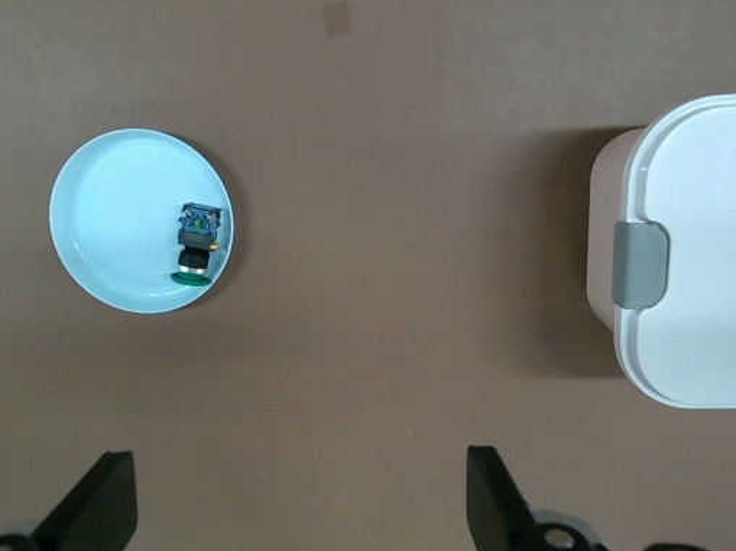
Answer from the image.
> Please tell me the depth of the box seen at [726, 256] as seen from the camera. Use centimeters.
approx. 40.4 centimetres
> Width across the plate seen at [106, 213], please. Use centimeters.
approx. 18.3 centimetres
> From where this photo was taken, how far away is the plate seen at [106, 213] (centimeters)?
approx. 56.5 centimetres
